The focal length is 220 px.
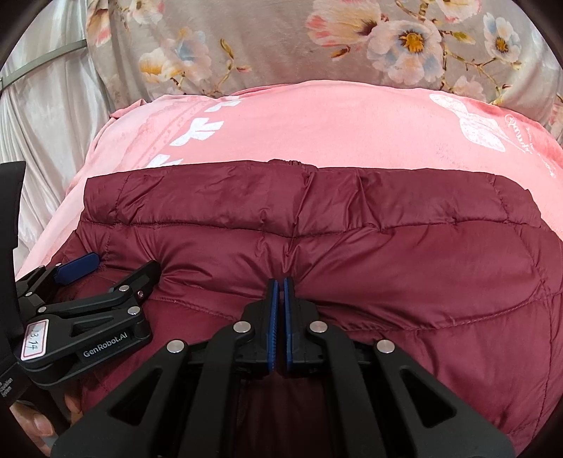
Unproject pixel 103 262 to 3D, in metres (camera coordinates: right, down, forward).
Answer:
(-0.171, 0.033, 0.154)

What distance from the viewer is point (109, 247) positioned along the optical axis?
0.154 metres

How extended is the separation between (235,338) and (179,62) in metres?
0.704

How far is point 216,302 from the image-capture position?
0.382ft

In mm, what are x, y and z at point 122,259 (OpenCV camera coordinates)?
(-137, 27, 148)

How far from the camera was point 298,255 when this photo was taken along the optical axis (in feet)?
0.406

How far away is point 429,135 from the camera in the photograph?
254mm

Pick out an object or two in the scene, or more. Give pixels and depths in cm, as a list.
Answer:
- grey floral cloth (316, 46): 37.3 cm

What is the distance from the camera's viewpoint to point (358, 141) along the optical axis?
0.881 ft

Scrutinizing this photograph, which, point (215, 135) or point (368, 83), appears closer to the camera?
point (215, 135)

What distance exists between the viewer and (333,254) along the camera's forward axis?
0.380ft

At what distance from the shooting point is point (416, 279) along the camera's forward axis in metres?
0.094

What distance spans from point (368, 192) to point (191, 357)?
0.442 feet

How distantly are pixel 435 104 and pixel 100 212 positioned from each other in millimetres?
635

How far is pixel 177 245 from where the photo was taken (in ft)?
0.444

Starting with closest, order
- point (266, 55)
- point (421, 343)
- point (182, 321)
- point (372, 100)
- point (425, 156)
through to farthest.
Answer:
point (421, 343) → point (182, 321) → point (425, 156) → point (372, 100) → point (266, 55)

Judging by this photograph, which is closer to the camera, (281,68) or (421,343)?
(421,343)

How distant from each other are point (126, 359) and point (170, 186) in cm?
13.6
